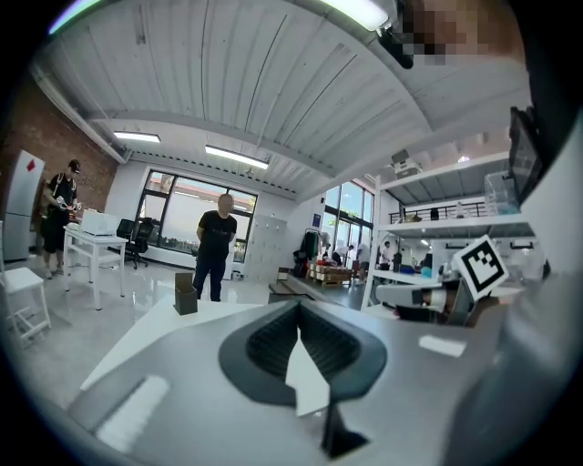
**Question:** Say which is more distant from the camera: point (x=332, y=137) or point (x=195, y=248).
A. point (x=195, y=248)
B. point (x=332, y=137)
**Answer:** A

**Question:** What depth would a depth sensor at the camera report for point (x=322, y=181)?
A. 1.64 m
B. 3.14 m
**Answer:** B

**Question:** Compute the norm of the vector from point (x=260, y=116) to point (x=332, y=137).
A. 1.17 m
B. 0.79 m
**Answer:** A

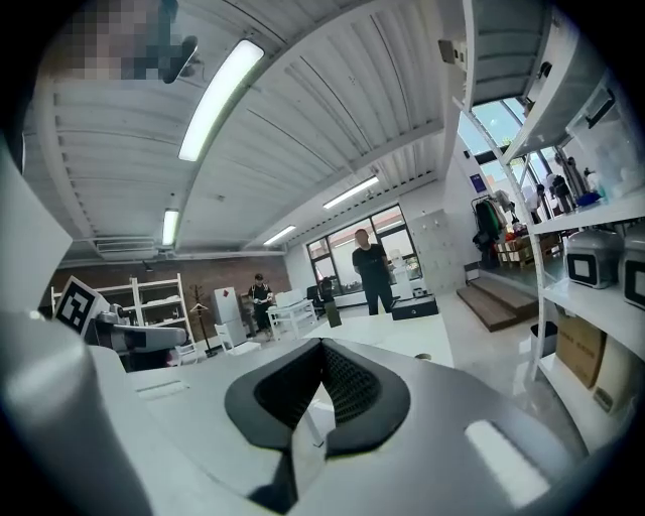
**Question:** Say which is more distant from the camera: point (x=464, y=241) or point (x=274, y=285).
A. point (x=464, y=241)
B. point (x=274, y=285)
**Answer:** B

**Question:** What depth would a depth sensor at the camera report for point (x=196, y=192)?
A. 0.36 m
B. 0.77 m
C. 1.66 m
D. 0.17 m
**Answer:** C

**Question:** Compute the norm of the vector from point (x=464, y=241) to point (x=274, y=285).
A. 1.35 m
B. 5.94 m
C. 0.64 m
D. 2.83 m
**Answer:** B

